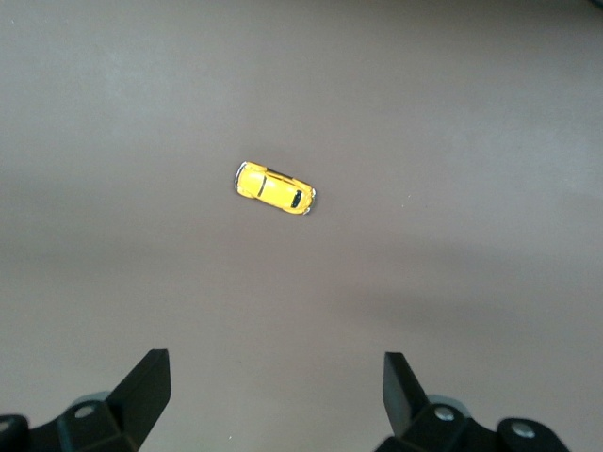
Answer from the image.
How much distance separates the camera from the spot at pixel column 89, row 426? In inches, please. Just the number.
3.9
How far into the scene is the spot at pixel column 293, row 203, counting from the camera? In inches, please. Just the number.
19.7
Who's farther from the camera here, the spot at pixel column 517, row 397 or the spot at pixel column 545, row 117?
spot at pixel column 517, row 397
